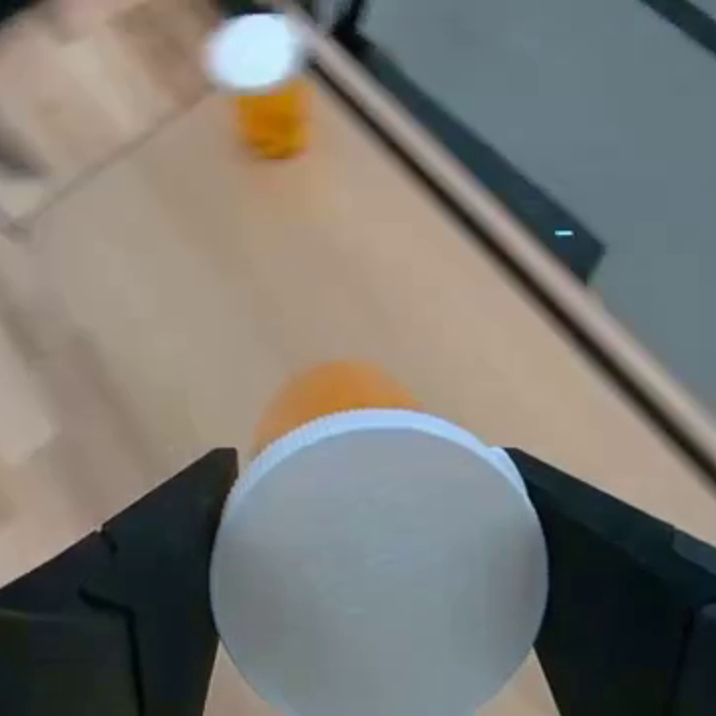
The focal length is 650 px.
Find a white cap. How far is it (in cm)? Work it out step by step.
Pixel: (376, 567)
Opposite edges: (215, 537), (543, 537)
Size in the image = 543 - 215 = 328 px
Real size ~ 4.3 cm
Depth = focal length * real size / size in the image = 650 * 4.3 / 328 = 8.5 cm
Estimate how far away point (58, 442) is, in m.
0.389
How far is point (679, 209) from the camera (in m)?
1.271
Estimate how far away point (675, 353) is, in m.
1.199
